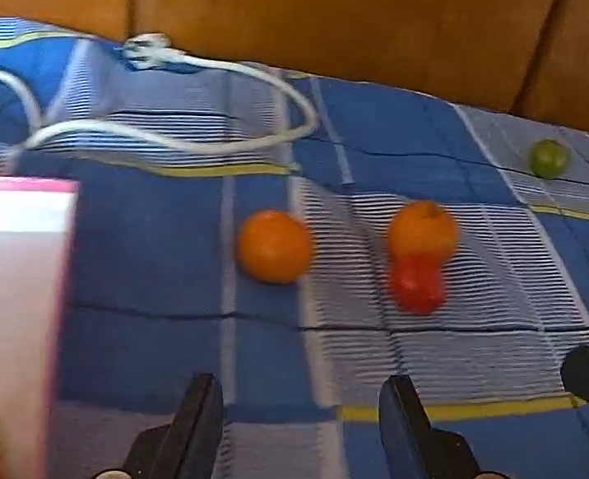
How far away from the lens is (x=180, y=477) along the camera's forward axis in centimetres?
8.2

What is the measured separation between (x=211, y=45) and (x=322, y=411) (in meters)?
0.340

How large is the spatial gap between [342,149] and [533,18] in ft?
0.882

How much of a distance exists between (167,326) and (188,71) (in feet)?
0.798

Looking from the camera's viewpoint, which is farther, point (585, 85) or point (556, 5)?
point (585, 85)

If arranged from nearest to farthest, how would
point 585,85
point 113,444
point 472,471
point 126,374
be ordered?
1. point 472,471
2. point 113,444
3. point 126,374
4. point 585,85

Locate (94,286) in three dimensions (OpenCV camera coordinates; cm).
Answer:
(-9.3, 2.2, 22.2)

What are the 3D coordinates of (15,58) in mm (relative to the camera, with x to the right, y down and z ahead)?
(-235, -154, 359)

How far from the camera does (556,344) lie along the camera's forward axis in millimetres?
248

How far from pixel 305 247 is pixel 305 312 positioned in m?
0.031

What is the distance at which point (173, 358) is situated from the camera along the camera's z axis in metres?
0.203

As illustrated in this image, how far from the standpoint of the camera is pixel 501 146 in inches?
15.97

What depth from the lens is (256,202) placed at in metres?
0.287

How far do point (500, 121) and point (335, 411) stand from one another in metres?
0.356

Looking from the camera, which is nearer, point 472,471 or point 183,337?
point 472,471

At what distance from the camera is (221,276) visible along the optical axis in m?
0.242

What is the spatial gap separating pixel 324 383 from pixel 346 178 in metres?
0.152

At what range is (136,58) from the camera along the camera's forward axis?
15.56 inches

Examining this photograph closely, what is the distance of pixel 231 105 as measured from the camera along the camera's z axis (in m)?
0.343

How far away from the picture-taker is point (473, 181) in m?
0.348

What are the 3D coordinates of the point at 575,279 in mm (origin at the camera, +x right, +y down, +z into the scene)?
(183, 25, 292)

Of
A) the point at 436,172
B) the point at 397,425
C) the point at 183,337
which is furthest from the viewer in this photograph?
the point at 436,172

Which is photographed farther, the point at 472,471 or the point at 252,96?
the point at 252,96
